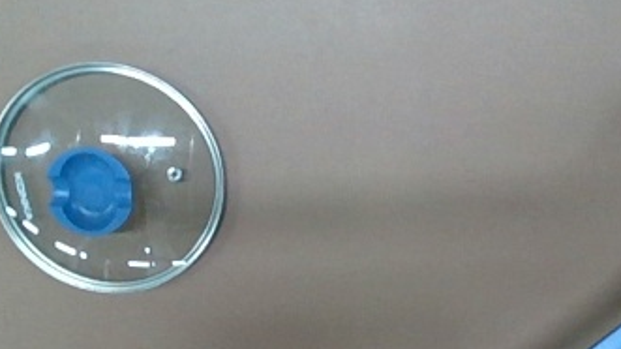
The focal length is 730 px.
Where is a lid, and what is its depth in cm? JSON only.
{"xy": [106, 179], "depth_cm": 49.1}
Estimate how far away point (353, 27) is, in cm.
52.0
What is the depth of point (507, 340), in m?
0.59
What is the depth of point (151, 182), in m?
0.54
